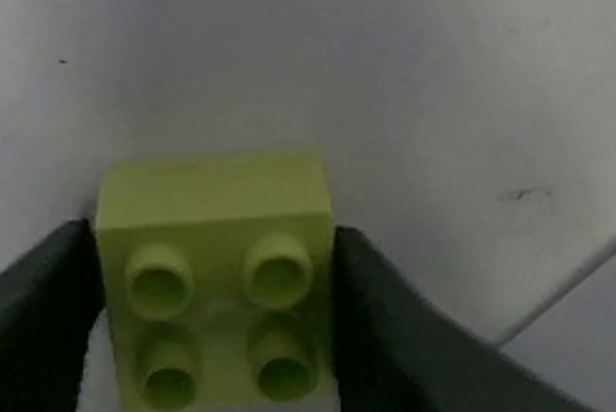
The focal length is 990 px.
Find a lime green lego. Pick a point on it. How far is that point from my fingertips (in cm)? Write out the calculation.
Where the fingertips would meet: at (207, 242), depth ≈ 14.9 cm
Lime green lego: at (218, 243), depth ≈ 13.3 cm
Forward = object depth − fingertip depth = 13.3 − 14.9 = -1.6 cm
Right of the fingertips ≈ 0.2 cm
Down from the fingertips ≈ -0.2 cm
Total distance = √(forward² + right² + down²) = √((-1.6)² + 0.2² + (-0.2)²) = 1.6 cm
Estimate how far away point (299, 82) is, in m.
0.141
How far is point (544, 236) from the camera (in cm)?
15.5
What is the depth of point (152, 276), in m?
0.135
